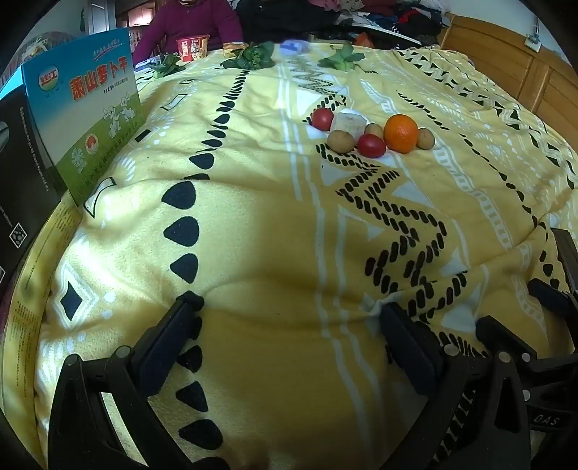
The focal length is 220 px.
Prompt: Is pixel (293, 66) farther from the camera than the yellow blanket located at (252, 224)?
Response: Yes.

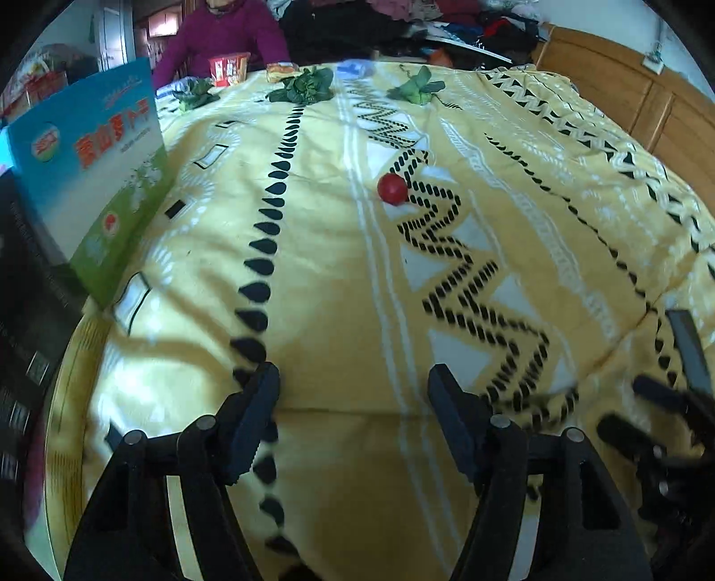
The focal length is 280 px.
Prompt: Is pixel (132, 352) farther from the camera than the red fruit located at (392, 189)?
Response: No.

